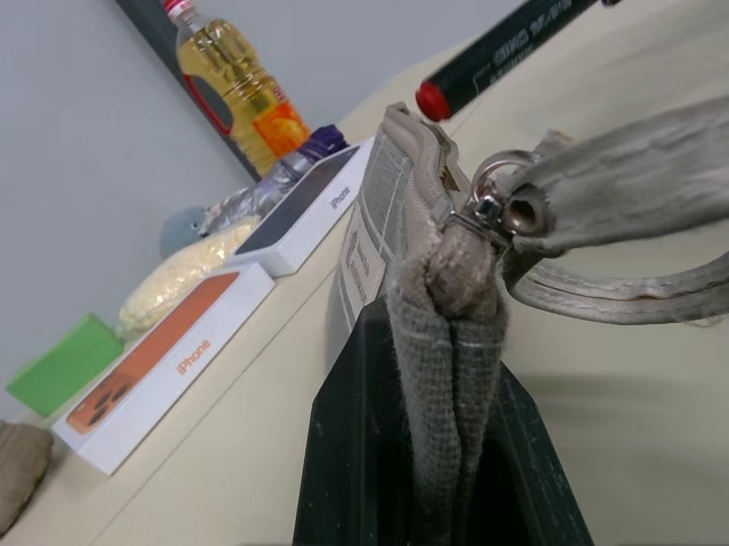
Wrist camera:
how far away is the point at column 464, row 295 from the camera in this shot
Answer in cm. 5.8
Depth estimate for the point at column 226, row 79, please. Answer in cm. 55.2
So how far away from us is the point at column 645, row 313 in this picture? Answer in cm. 7.6
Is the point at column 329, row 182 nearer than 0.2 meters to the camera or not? no
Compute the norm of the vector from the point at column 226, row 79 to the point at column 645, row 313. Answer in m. 0.579
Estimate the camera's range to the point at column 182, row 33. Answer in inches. 20.9
